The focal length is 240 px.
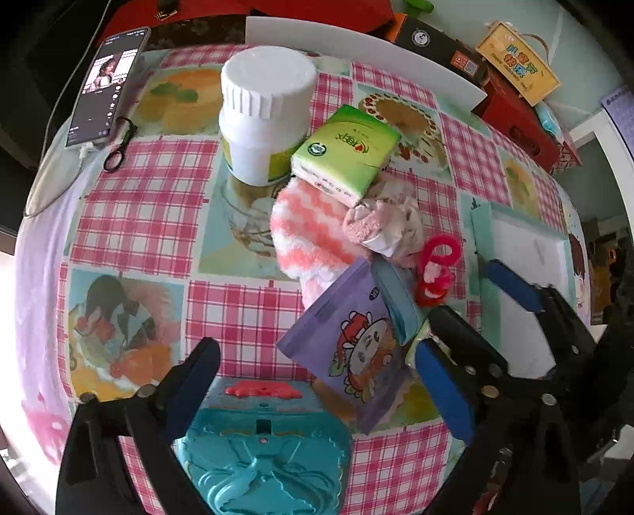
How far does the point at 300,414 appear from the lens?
0.090 metres

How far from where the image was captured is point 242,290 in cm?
16.6

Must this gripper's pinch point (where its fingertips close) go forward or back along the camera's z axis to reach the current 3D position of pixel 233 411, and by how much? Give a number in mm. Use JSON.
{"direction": "back", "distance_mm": 45}

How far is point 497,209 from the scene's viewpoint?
20.8 cm

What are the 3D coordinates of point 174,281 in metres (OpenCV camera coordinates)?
(-0.103, 0.006, 0.156)

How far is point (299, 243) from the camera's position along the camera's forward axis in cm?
12.7

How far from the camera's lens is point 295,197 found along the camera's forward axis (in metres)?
0.143

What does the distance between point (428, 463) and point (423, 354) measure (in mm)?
190

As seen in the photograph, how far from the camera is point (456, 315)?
0.355 ft

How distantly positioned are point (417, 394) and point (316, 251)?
6.20 inches

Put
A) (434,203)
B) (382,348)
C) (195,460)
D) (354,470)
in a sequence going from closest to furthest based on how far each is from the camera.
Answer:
(195,460)
(382,348)
(354,470)
(434,203)

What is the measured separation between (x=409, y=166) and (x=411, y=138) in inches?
1.73

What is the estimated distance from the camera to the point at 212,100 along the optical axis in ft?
0.590

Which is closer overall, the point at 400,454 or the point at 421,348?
the point at 421,348

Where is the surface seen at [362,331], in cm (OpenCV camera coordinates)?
(2.2, 2.8, 11.1)

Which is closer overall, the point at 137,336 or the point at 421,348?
the point at 421,348

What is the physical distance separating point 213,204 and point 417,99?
28.0 centimetres

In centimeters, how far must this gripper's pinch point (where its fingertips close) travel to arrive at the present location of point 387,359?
4.5

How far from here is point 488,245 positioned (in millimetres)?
195

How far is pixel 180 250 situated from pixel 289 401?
0.129 meters

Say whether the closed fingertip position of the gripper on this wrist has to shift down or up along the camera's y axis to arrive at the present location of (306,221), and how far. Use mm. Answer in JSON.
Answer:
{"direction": "up", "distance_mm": 64}

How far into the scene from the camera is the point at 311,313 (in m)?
0.104

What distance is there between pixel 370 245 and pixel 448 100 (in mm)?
328

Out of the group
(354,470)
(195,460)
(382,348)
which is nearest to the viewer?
(195,460)

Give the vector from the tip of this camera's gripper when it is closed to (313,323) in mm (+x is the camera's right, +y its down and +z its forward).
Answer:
(-1, -13, -28)

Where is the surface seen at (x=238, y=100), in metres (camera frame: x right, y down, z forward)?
(-0.037, -0.083, 0.091)

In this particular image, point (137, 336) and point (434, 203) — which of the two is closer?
point (137, 336)
